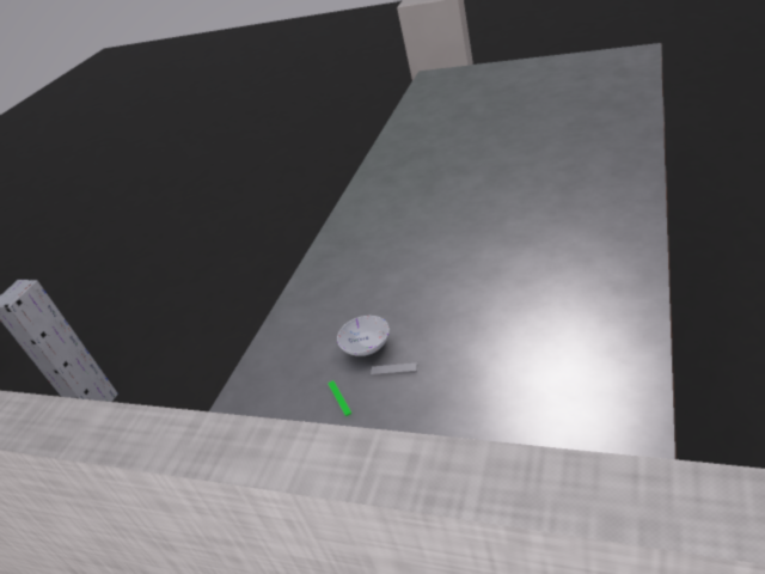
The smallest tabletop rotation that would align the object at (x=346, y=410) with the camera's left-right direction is 66°.
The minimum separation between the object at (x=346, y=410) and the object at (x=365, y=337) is 0.050 meters.
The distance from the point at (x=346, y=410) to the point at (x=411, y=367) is 0.122 meters.
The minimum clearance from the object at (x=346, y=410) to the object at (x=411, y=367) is 0.055 meters.
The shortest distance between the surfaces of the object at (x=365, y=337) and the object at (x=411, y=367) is 0.022 meters.
